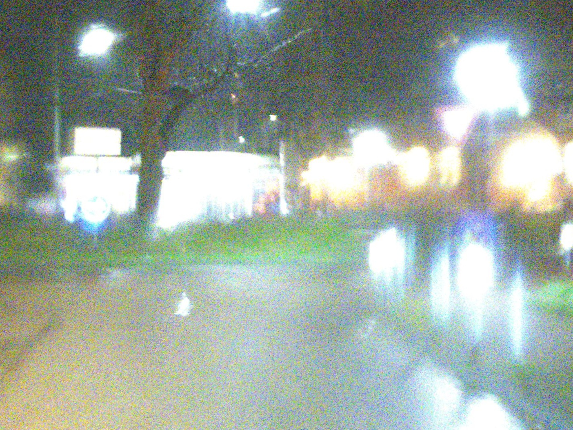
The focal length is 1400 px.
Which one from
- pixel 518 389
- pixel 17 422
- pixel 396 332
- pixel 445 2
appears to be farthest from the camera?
pixel 445 2

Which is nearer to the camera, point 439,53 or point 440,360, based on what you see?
point 440,360

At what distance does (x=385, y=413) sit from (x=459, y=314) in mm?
6780

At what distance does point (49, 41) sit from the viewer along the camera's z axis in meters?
31.5

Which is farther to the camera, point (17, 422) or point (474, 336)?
point (474, 336)

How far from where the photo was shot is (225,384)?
11037 mm

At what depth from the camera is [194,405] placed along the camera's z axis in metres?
10.00

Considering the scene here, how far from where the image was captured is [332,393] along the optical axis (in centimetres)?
1069

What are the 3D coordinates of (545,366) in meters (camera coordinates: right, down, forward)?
(2.13, 1.24, 11.51)

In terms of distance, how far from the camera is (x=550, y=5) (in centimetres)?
1825

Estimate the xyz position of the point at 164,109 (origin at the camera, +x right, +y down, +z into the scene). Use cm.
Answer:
(-279, -238, 3192)

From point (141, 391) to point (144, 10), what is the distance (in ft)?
79.8

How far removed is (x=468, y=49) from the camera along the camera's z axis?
2297cm

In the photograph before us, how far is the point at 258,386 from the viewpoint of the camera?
1089 centimetres

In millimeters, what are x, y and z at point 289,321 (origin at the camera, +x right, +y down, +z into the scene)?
(37, 1256, 16646)

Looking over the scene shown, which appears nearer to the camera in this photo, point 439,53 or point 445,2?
point 445,2

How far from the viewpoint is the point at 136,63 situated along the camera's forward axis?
104 ft

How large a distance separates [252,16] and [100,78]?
6482 mm

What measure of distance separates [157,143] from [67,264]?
3.42 m

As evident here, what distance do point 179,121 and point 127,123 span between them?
3198 millimetres

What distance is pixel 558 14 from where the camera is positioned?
18414 millimetres

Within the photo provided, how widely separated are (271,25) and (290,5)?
3963 millimetres

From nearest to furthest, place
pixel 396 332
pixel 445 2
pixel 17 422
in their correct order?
pixel 17 422
pixel 396 332
pixel 445 2
